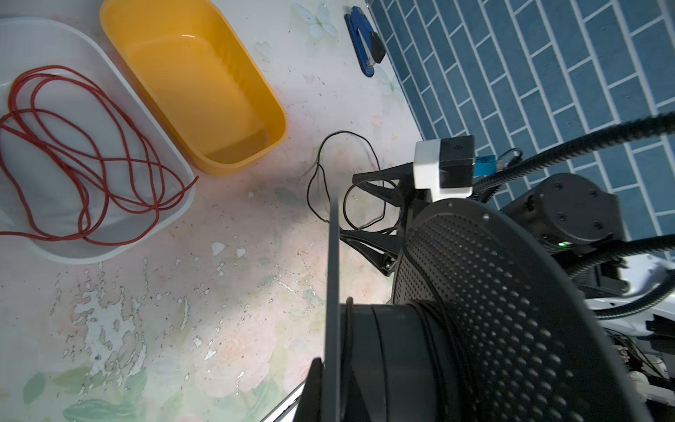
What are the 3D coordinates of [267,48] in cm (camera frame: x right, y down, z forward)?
(-12.4, -34.5, 47.8)

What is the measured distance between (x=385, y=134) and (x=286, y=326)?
19.33 inches

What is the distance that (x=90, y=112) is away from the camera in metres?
0.316

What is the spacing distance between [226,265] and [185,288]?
61 mm

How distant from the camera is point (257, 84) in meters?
0.397

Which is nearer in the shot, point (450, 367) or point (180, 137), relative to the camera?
point (450, 367)

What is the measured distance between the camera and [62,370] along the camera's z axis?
0.871 ft

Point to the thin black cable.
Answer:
(426, 325)

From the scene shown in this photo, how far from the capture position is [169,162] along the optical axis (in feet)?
1.062

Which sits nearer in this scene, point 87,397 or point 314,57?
point 87,397

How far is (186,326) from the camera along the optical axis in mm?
331

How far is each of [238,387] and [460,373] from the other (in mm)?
352

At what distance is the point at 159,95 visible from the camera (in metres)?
0.361

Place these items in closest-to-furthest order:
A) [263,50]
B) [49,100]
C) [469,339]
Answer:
[469,339]
[49,100]
[263,50]

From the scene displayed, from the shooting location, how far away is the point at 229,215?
15.14 inches

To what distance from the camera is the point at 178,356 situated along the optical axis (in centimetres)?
32.1

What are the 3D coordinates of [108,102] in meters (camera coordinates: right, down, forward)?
(-0.304, -0.167, 0.328)

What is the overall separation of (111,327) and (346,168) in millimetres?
455
